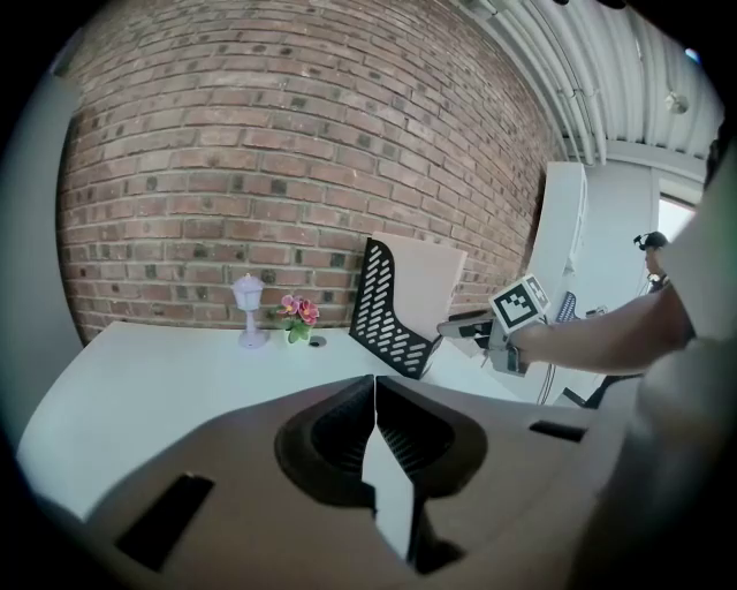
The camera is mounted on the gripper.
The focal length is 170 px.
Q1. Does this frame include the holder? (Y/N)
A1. Y

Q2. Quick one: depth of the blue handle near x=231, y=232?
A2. Can't see any blue handle

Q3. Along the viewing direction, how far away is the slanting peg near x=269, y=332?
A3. Not found

